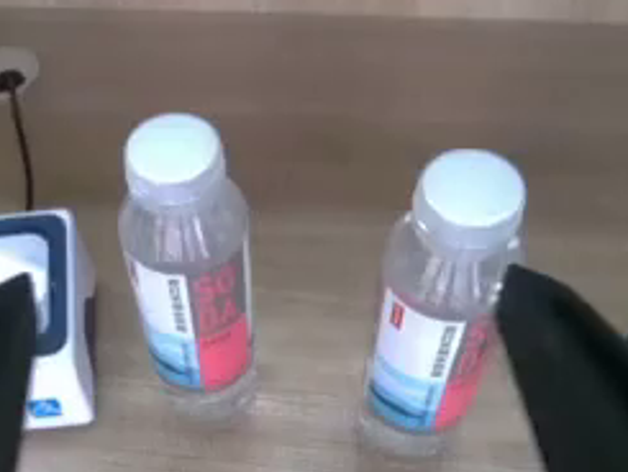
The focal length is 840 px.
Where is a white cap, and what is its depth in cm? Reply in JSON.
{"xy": [157, 178], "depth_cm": 33.5}
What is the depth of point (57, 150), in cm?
61.8
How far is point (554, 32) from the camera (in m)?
0.654
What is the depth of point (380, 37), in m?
0.658
